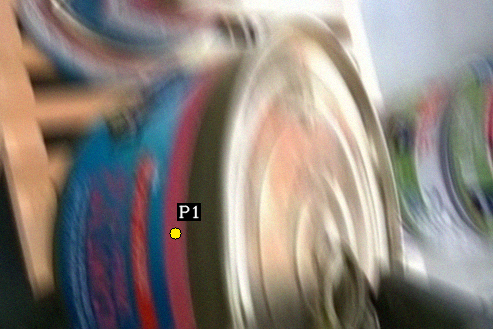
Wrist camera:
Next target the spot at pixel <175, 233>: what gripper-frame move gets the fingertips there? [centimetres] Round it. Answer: left 1 centimeter, up 3 centimeters and back 3 centimeters
